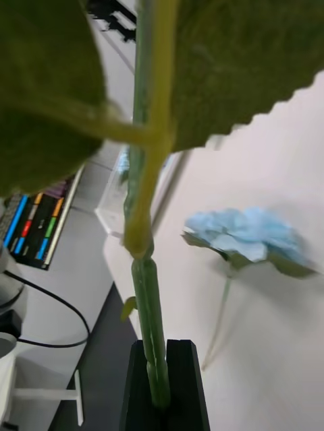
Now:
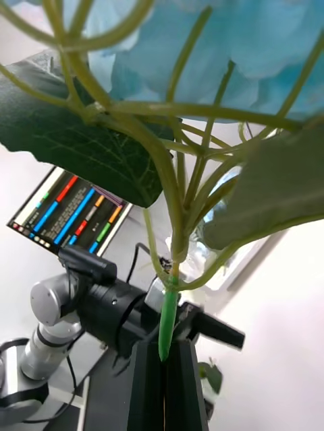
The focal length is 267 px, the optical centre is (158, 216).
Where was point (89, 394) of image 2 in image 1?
[82, 384]
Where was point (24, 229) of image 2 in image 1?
out of view
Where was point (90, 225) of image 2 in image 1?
[35, 224]
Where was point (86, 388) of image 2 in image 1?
[77, 380]
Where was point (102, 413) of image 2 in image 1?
[98, 395]
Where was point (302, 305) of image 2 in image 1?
hidden
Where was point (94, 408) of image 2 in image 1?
[89, 394]
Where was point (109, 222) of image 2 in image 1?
[54, 216]
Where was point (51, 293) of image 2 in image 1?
out of view
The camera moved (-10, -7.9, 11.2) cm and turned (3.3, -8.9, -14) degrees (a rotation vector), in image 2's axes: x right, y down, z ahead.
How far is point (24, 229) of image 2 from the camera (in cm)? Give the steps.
Same point in image 1: out of view, so can't triangulate
Depth by eye ~ 176.4 cm
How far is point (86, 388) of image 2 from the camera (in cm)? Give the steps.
Same point in image 1: (77, 380)
Lens distortion: small
Corrected for the turn = (77, 380) rotated by (-3.3, 8.9, 14) degrees = (80, 374)
Disparity in y = 374 - 388 = -14 px
Pixels from centre = 374 - 216 = 158 px
Depth = (focal length * move down - pixels from centre * move ahead) / disparity = (267 * (-7.9) - 158 * 11.2) / (-14) = (-2109.3 - 1769.6) / (-14) = -3878.9 / (-14) = 277.1 cm
